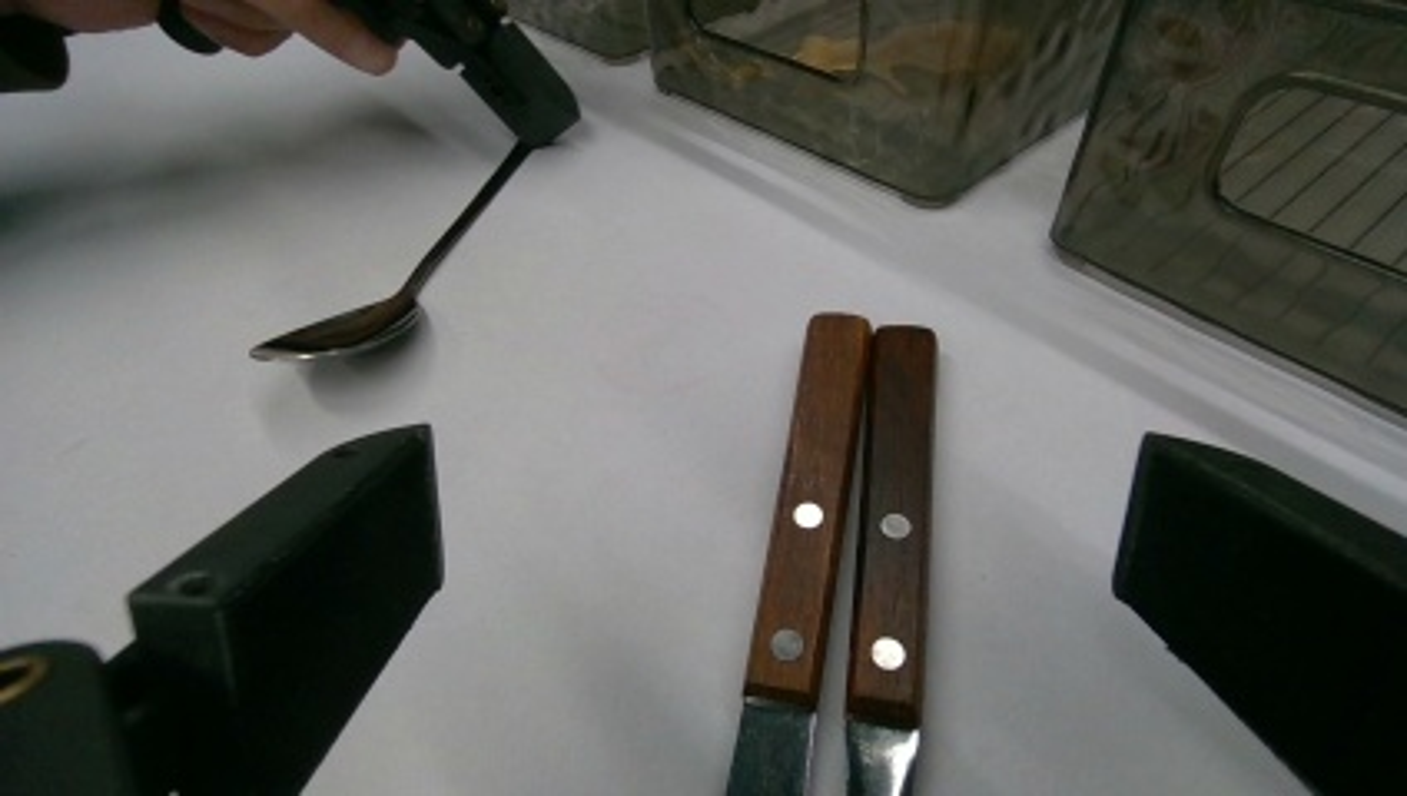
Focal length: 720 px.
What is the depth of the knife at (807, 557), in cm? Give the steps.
Physical span: about 1.3 cm
Opposite edges: (768, 551), (837, 562)
Span in pixels = sqrt((837 - 768)^2 + (562 - 551)^2) = 70 px
Depth = focal length * physical span / span in pixels = 720 * 1.3 / 70 = 13.4 cm
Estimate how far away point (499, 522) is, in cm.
16.4
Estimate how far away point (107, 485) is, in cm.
18.5
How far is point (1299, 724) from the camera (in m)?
0.070
